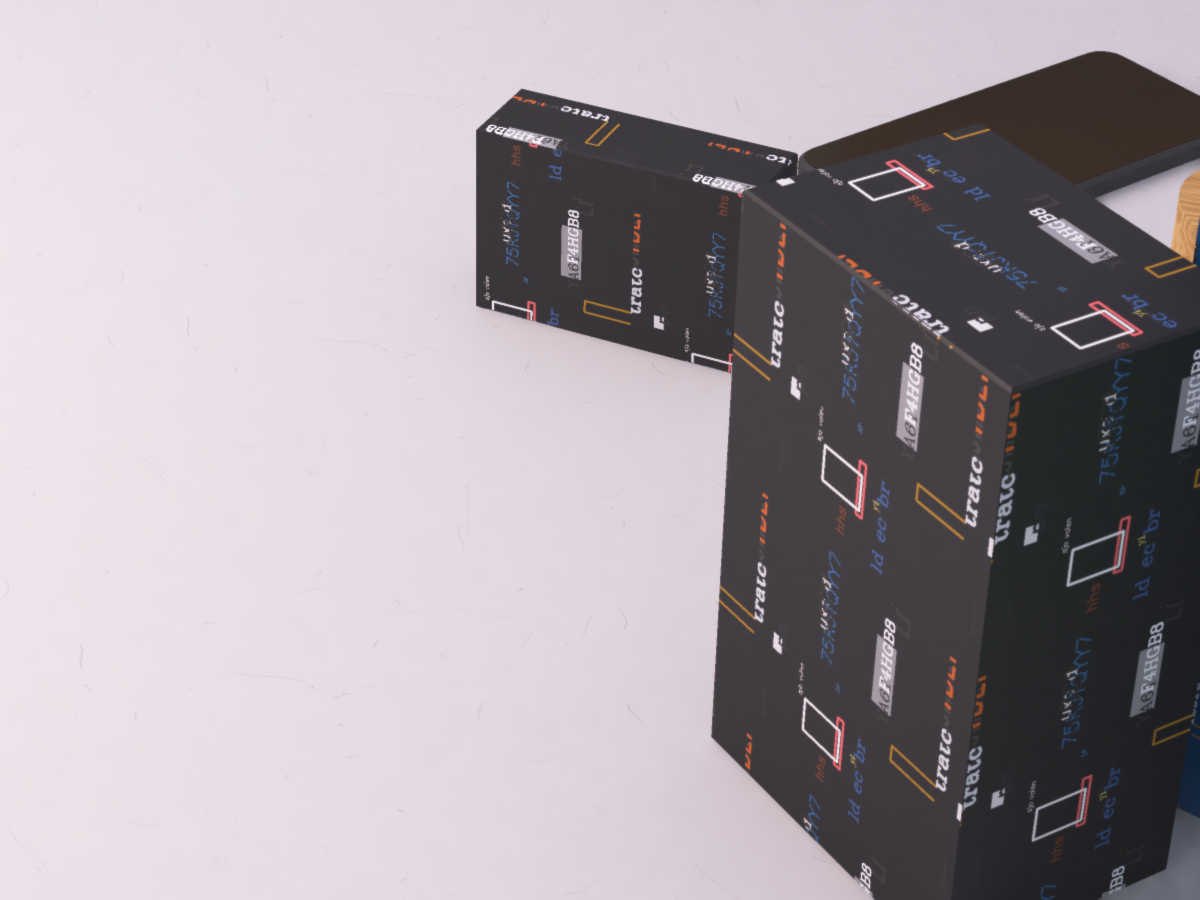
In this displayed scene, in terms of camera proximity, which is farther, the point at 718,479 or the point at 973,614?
the point at 718,479

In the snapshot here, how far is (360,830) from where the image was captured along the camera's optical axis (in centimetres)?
71.9

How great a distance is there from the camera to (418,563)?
0.811 metres

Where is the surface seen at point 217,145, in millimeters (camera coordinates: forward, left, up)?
(1009, 130, 103)

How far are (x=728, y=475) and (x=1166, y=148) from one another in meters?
0.357

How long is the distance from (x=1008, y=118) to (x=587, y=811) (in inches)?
15.14

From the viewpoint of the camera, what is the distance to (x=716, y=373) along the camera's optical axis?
895 mm

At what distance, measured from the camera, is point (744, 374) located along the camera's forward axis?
0.686 metres

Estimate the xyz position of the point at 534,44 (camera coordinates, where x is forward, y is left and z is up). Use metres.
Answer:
(1.079, 0.024, 0.147)

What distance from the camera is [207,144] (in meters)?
1.009

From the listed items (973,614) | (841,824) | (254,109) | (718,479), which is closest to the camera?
(973,614)

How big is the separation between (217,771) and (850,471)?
0.607ft

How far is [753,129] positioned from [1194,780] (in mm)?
370

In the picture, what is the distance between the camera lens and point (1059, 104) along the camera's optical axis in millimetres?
1031

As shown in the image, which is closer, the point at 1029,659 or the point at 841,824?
the point at 1029,659

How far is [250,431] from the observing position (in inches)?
33.98

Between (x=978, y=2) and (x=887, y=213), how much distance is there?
483 mm

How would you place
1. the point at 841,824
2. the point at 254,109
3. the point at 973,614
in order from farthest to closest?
the point at 254,109, the point at 841,824, the point at 973,614

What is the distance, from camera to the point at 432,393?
34.74 inches

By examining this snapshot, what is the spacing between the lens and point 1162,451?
2.074 feet

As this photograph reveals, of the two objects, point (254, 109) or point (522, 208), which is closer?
point (522, 208)

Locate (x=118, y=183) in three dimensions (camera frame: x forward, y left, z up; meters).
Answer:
(0.985, 0.159, 0.088)

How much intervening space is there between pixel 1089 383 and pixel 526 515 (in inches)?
10.06
